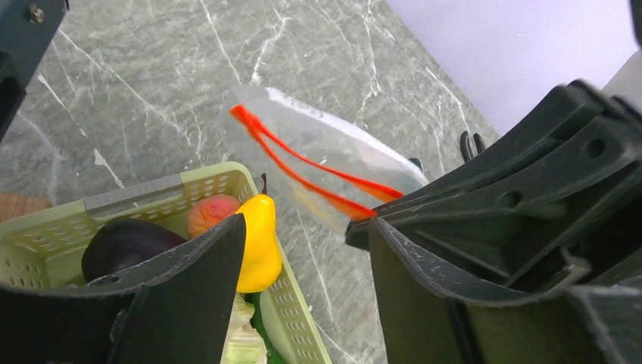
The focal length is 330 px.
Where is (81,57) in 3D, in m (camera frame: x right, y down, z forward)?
(-0.295, -0.156, 0.399)

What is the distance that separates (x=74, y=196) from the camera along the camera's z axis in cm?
34.3

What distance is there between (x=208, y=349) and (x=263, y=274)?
18.1 cm

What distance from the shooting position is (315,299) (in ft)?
1.300

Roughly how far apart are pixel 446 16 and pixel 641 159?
2.017 ft

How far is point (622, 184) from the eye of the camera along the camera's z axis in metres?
0.111

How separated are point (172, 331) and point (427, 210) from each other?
117 mm

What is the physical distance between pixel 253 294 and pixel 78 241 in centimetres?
17.9

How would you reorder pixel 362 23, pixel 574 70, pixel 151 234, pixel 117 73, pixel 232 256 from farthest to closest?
pixel 362 23 > pixel 574 70 > pixel 117 73 > pixel 151 234 > pixel 232 256

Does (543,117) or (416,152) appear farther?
(416,152)

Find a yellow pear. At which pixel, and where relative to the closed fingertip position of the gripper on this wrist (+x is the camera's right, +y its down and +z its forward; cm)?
(258, 243), offset (-4.6, 3.3, 13.0)

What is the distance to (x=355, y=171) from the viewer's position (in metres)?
0.163

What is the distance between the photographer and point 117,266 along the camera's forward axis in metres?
0.274

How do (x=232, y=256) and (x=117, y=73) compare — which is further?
(x=117, y=73)

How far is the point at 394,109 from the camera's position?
0.566 meters

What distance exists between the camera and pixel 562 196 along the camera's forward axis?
0.120m

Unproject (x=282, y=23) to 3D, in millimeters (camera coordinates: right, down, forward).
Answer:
(-64, -268, 542)

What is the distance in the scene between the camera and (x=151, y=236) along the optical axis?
0.972 ft
